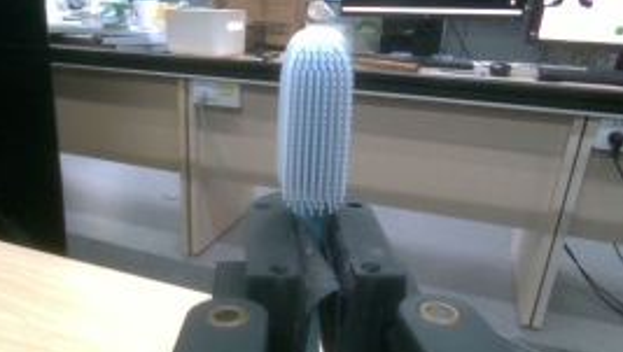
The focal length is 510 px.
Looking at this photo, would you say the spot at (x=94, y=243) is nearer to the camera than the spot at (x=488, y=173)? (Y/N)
N
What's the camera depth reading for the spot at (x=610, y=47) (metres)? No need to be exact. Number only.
1.6
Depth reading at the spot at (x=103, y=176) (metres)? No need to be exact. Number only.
2.6
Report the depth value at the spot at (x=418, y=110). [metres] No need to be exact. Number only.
1.5
